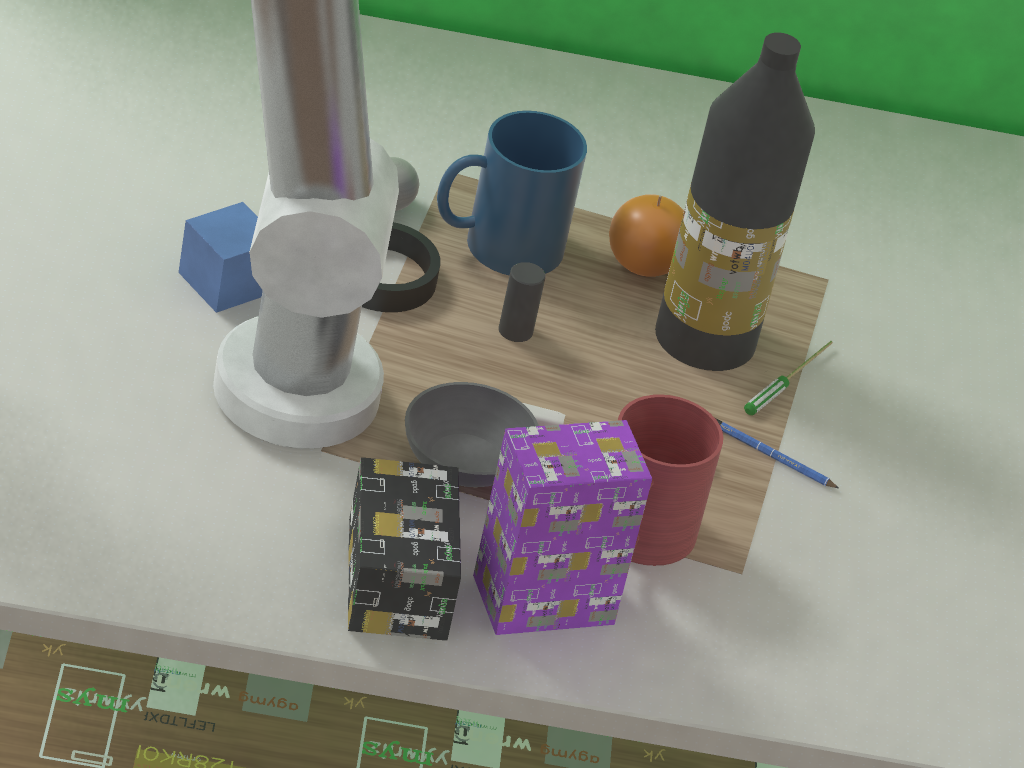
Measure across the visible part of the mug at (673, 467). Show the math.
Physical span ≈ 13.0 cm
Edge pixels: (667, 395), (682, 558)
Apparent span = √((682 - 667)² + (558 - 395)²) = 164 px
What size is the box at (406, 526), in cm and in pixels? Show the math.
Physical span ≈ 13.9 cm
Edge pixels: (396, 635), (413, 463)
Apparent span = √((413 - 396)² + (635 - 463)²) = 173 px
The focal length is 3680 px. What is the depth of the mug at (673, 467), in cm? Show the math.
Distance from the camera = focal length · physical span / apparent span = 3680 · 13.0 / 164 = 291.7 cm
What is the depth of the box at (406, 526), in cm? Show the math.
Distance from the camera = focal length · physical span / apparent span = 3680 · 13.9 / 173 = 295.7 cm
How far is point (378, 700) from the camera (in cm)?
384.5
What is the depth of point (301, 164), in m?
2.80
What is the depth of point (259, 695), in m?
3.82
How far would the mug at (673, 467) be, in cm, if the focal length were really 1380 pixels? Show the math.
Distance from the camera = focal length · physical span / apparent span = 1380 · 13.0 / 164 = 109.4 cm
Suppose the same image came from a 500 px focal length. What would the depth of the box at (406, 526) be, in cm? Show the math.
Distance from the camera = focal length · physical span / apparent span = 500 · 13.9 / 173 = 40.2 cm
